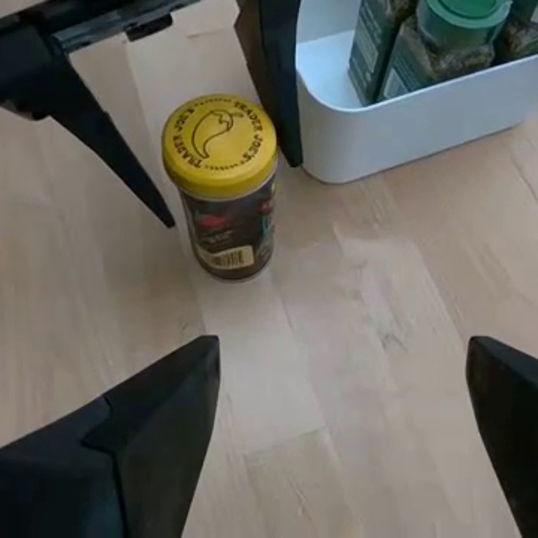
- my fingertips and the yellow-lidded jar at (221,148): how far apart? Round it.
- approx. 12 cm
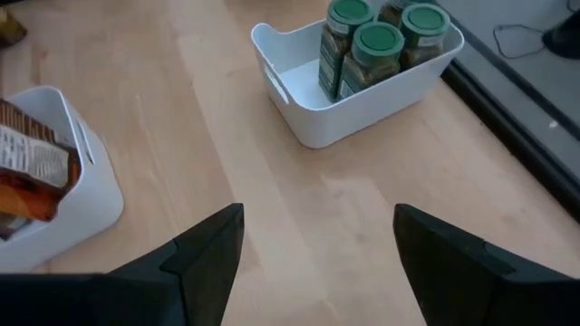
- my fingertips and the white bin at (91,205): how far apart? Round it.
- approx. 24 cm
